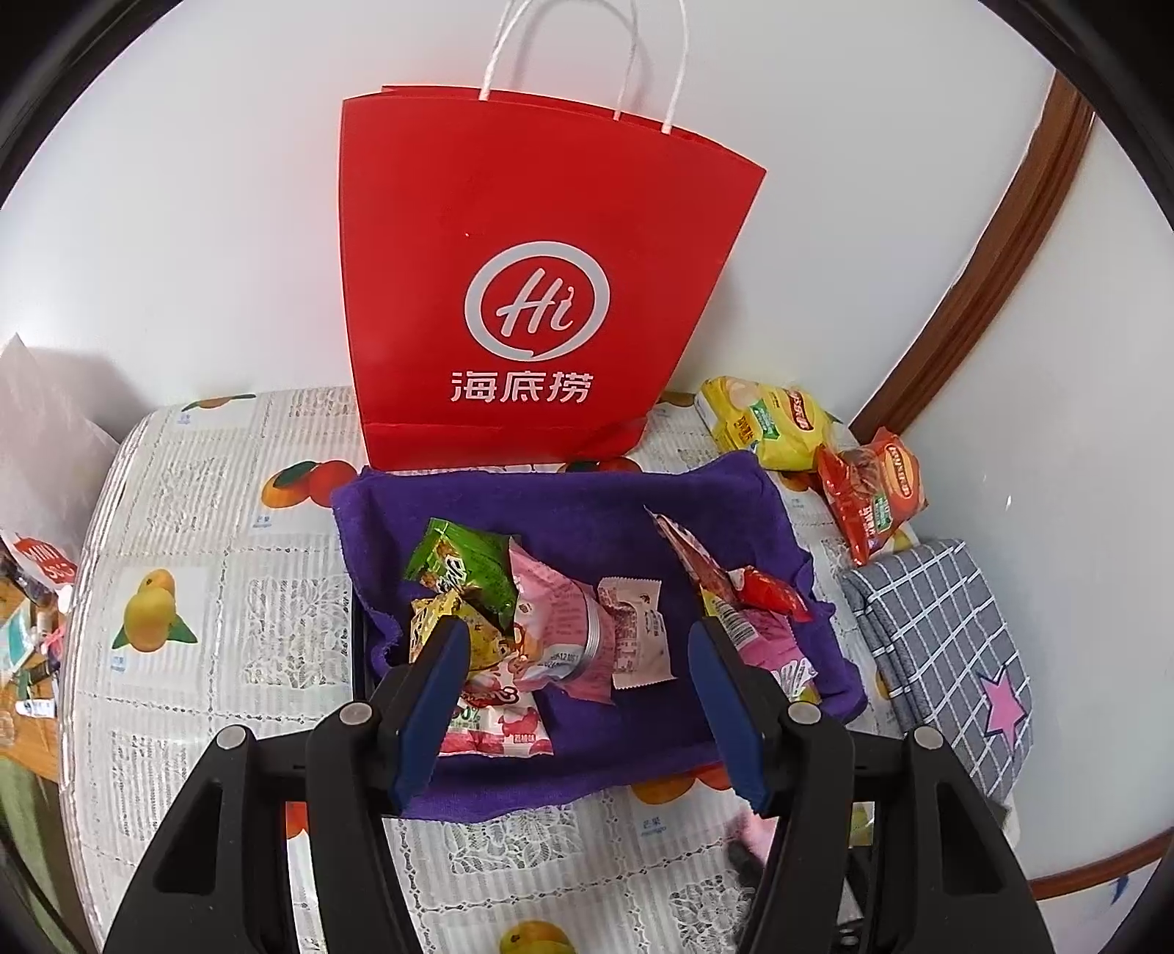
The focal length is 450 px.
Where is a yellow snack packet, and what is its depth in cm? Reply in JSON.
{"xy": [780, 425], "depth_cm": 42.0}
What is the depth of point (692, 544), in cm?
31.2
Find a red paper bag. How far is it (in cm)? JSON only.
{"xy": [536, 253], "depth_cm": 21.1}
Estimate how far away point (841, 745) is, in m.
0.06
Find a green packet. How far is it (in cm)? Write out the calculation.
Location: (458, 558)
Edge pixels: (421, 541), (516, 590)
Span in the image = sqrt((516 - 421)**2 + (590 - 541)**2) = 107 px
Actual span ~ 6.3 cm
Distance = focal length * actual span / span in the image = 450 * 6.3 / 107 = 26.5 cm
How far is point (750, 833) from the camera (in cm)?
22.1
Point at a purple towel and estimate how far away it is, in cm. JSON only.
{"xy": [585, 525], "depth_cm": 33.8}
